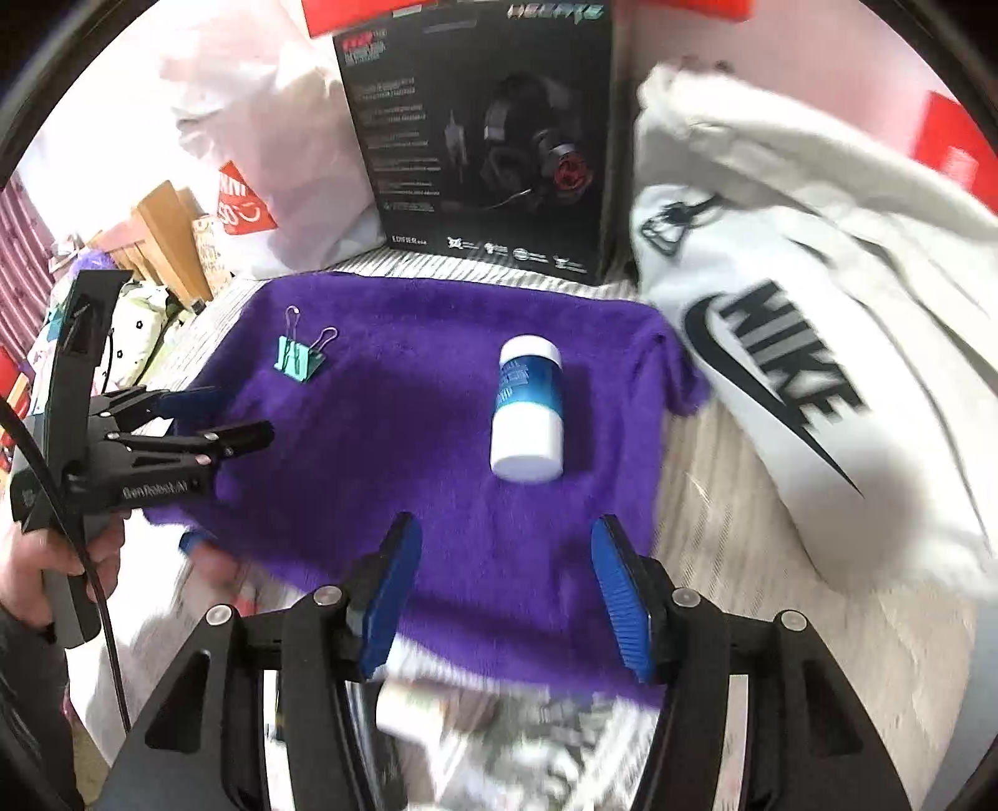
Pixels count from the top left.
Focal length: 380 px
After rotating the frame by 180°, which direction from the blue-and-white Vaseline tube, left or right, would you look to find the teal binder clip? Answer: right
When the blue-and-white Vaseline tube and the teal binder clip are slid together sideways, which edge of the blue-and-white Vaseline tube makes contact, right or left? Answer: left
